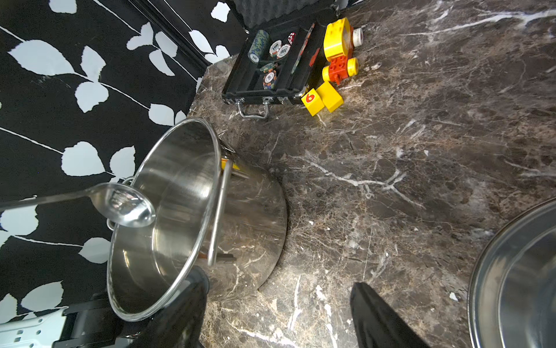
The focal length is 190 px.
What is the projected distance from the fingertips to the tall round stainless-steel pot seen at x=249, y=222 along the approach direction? About 13.9cm
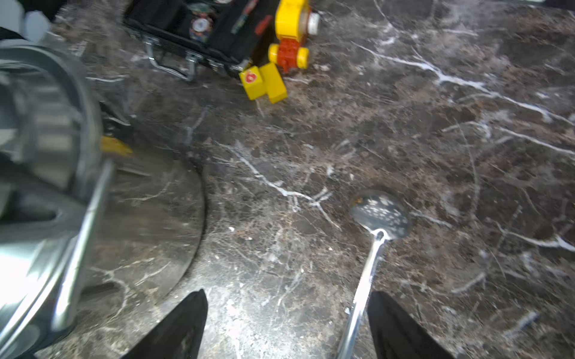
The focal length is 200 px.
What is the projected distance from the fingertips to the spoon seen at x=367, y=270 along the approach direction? About 10.3cm
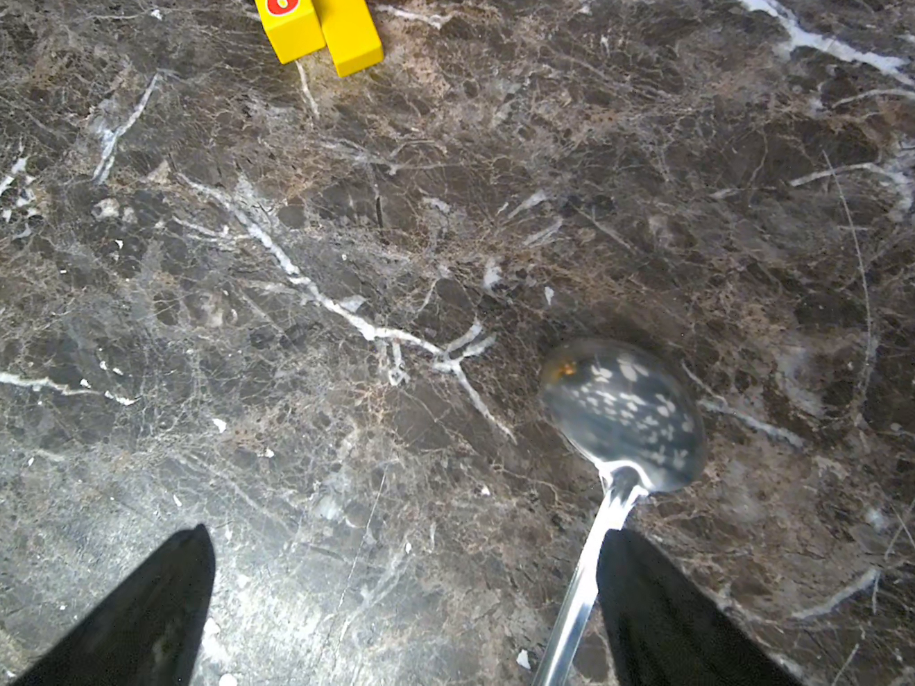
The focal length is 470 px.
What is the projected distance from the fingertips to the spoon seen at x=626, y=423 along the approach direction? About 9.1cm
